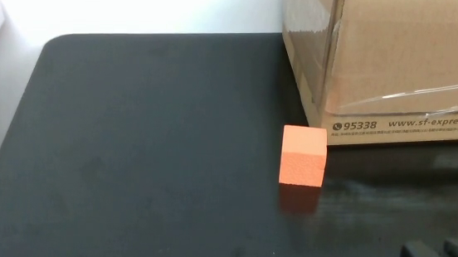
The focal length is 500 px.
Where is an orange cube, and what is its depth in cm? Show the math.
Position in the image: (303, 156)
Edge pixels: (300, 185), (306, 127)
Span in the image = √((306 - 300)² + (185 - 127)²) = 58 px
Actual span ≈ 5.0 cm
Distance = focal length · actual span / span in the image = 500 · 5.0 / 58 = 43.1 cm
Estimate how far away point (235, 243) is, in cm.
37.9
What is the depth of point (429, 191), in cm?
42.6
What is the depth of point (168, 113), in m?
0.51
